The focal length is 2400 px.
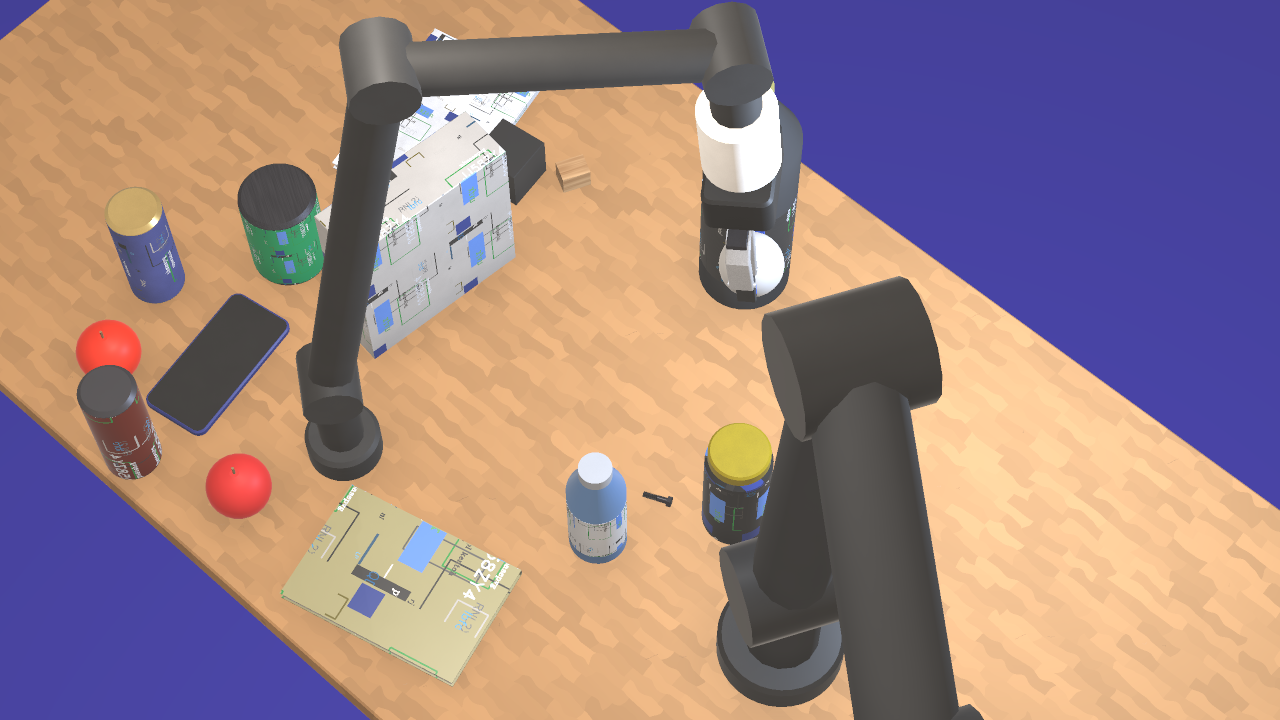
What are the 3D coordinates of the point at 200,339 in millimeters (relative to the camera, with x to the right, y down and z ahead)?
(-418, -20, 2282)

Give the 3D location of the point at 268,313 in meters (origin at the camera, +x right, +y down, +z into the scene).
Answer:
(-0.356, -0.045, 2.295)

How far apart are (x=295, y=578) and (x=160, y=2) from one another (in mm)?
676

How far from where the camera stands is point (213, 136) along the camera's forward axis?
7.880ft

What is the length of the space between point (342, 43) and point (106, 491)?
1487 millimetres

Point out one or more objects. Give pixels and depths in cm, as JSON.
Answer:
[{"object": "can", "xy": [145, 244], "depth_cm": 221.2}, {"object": "phone", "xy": [218, 364], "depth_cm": 226.9}]

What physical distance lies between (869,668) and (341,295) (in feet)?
2.146

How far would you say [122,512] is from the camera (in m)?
3.066

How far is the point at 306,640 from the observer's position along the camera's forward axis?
7.037 ft

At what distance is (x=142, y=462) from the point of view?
2.195 meters

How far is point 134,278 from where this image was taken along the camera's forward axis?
2.268 m

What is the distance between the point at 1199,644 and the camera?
2.142 m

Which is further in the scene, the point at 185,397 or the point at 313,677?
the point at 313,677

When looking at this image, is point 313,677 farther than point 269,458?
Yes

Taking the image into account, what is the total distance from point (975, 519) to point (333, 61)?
0.805 m

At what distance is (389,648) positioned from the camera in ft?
6.990

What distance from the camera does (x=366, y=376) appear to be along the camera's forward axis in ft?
7.454

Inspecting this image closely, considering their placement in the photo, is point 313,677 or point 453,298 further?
point 313,677
